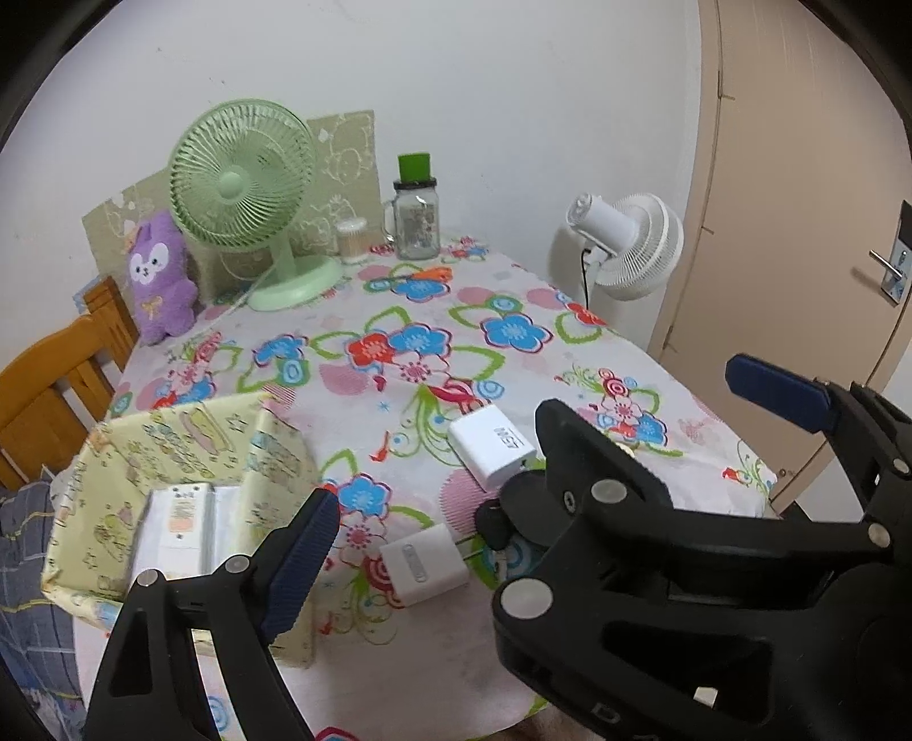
Input: Tell me how wide the white charger at (485, 441) is. Measure in cm.
Output: 5 cm
Input: Compute the depth of the white charger at (485, 441) in camera coordinates. Measure in cm.
Output: 26 cm
Input: How much distance separates the camera from the yellow box? Measure in cm.
Output: 21 cm
